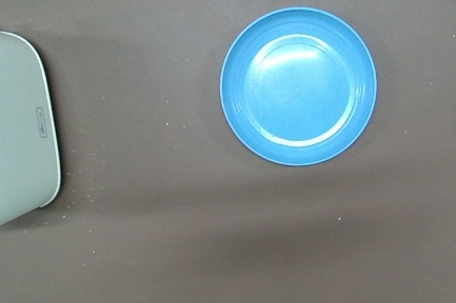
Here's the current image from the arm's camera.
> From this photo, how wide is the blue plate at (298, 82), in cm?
19.8 centimeters
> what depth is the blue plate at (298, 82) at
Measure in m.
0.531 meters
